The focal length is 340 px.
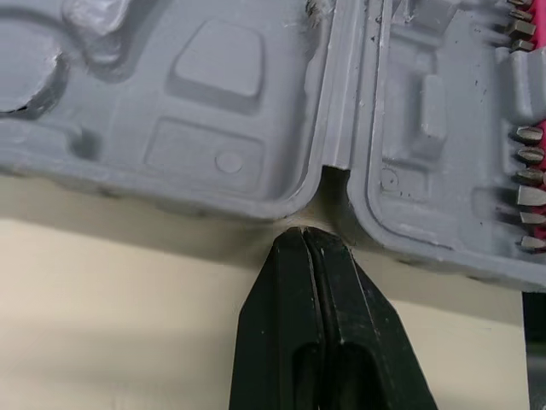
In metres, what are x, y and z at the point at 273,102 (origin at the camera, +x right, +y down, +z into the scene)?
(-0.001, -0.031, 0.101)

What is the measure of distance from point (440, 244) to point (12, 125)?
0.11 m

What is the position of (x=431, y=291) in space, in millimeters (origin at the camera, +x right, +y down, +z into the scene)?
(45, 25, 97)

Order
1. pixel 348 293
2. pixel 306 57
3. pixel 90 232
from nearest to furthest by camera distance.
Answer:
pixel 348 293
pixel 90 232
pixel 306 57

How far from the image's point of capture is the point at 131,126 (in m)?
0.09

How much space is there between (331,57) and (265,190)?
4.4cm

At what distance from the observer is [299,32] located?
4.34 inches

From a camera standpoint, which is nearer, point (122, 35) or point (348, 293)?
point (348, 293)

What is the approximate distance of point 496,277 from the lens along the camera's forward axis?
0.09 metres

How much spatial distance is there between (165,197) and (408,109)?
78 mm

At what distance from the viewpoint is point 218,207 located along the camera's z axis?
79 millimetres

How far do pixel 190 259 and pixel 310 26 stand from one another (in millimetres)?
84

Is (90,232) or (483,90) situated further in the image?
(483,90)

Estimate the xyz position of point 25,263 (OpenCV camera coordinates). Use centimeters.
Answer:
(-6.3, 1.5, 8.2)

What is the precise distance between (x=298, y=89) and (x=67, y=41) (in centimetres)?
6.8

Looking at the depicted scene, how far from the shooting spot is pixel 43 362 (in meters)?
0.08

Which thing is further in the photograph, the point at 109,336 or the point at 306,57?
the point at 306,57

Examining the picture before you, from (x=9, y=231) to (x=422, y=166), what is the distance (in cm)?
11.5

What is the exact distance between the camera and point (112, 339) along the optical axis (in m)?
0.08

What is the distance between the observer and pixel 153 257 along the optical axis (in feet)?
0.29

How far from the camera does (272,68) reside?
104 mm

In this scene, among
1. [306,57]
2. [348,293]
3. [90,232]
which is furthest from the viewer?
[306,57]

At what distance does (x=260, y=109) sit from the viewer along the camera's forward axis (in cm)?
10.0
